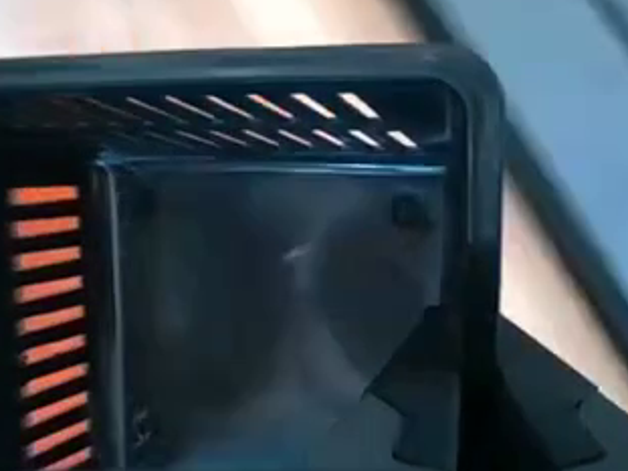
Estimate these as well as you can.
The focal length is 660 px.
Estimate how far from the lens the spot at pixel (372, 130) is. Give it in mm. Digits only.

134

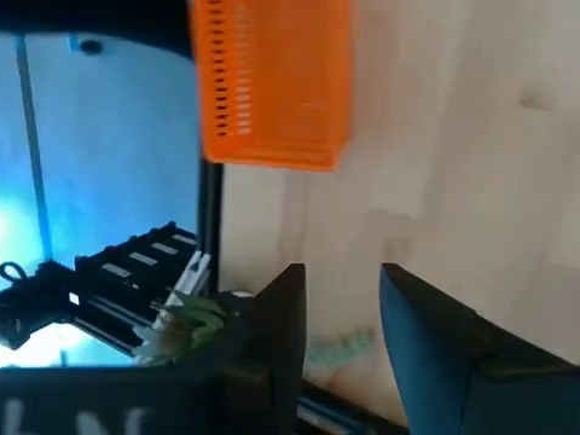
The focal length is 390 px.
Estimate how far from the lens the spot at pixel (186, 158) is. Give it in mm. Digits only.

1109

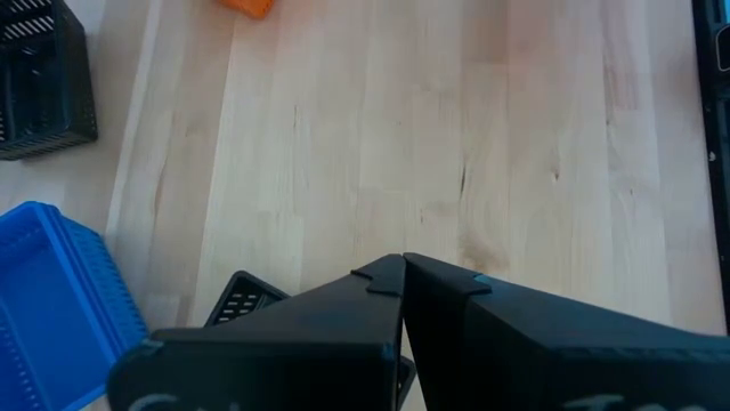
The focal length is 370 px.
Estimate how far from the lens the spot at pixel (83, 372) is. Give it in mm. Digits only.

305

